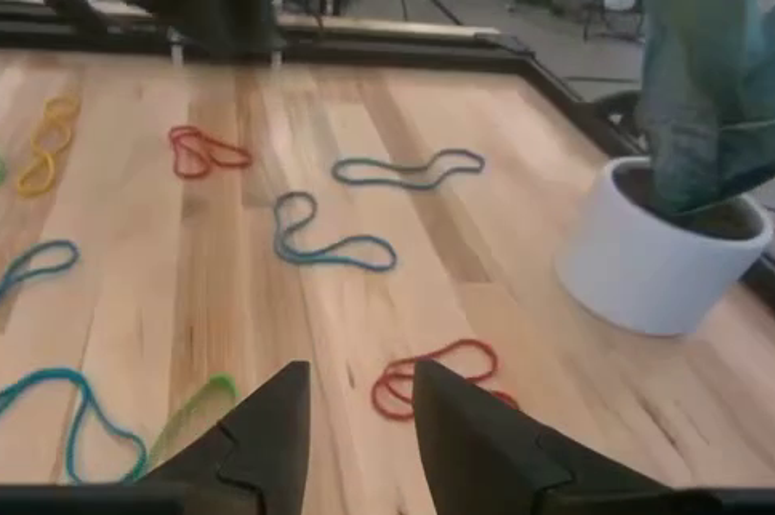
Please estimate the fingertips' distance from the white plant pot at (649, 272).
About 10.6 in.

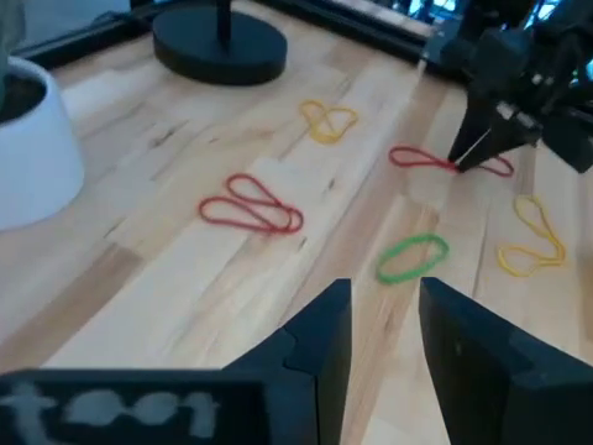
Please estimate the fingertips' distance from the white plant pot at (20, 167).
About 10.2 in.

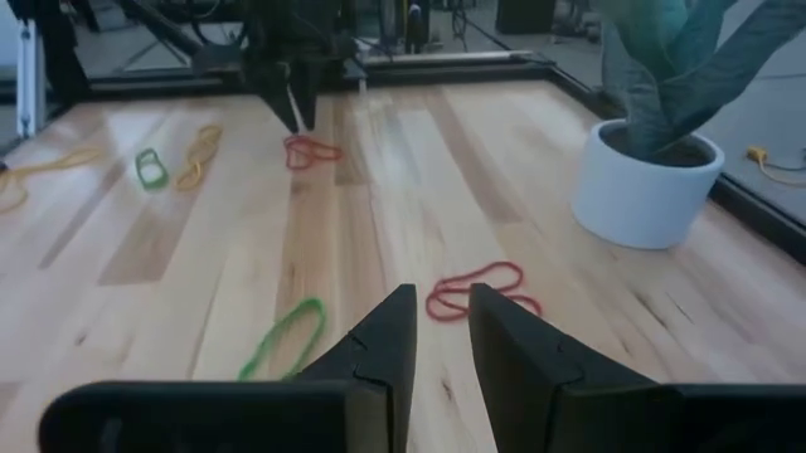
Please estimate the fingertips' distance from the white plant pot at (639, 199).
About 10.5 in.

